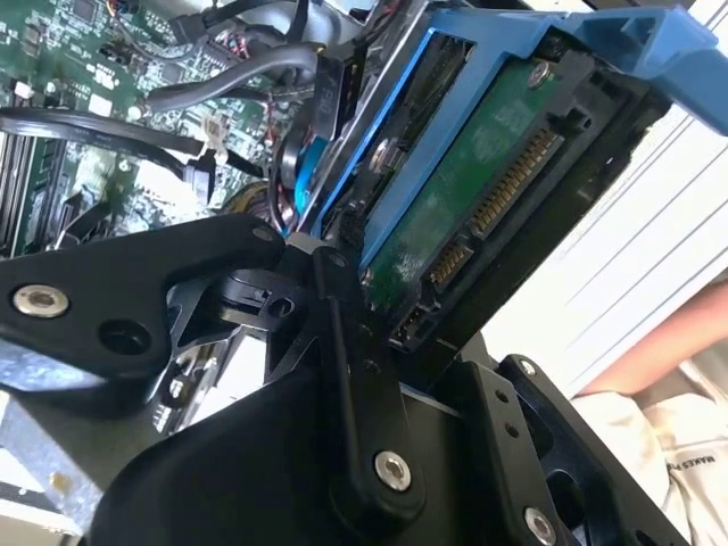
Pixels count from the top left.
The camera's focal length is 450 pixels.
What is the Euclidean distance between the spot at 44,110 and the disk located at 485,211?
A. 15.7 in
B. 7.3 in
B
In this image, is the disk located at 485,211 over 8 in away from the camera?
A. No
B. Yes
A
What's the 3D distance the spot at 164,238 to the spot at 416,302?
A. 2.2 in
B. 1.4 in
A
